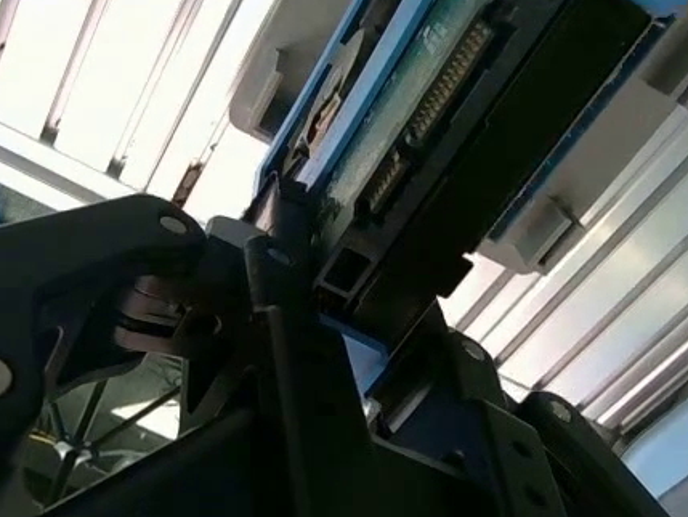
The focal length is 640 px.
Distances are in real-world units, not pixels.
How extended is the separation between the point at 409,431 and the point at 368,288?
0.029 meters

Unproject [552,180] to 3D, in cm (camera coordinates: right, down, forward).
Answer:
(11.7, -4.4, 36.9)

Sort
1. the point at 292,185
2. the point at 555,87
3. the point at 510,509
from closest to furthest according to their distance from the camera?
the point at 510,509
the point at 555,87
the point at 292,185

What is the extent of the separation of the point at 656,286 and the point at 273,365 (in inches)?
15.53

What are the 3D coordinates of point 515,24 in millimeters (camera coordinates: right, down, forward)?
(26, -36, 101)

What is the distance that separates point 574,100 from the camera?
0.105 meters

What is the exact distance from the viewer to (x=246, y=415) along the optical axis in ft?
0.279

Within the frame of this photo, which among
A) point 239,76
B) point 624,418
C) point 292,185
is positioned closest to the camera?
point 292,185

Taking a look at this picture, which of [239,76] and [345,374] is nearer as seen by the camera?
[345,374]

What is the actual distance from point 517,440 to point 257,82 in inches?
10.74

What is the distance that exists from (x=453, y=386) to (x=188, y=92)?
27.5cm

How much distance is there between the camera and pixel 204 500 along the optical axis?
0.227 ft

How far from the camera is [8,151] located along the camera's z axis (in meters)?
0.356

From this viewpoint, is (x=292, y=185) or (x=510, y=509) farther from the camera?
(x=292, y=185)

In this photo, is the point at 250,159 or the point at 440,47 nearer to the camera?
the point at 440,47

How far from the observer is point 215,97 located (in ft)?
1.132

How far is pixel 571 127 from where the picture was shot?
0.108m

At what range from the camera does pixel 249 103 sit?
1.106 ft

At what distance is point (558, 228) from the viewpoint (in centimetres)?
36.1

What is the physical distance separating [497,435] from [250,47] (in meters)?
0.282

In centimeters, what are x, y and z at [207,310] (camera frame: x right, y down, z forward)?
(-2.4, 0.9, 11.0)

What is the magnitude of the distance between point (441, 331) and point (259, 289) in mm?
45

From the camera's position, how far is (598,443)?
0.117 meters
